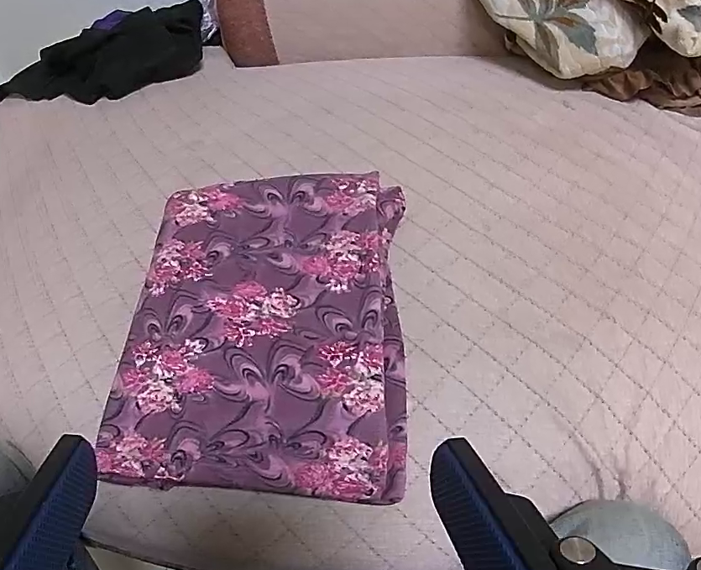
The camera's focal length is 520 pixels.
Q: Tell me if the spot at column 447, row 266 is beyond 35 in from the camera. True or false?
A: false
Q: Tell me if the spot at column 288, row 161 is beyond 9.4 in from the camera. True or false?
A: true
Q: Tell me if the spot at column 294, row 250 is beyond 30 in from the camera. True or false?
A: false
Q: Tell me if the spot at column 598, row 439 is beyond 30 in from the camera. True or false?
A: false
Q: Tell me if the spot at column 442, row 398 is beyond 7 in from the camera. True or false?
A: true
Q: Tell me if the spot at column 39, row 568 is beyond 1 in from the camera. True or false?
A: true
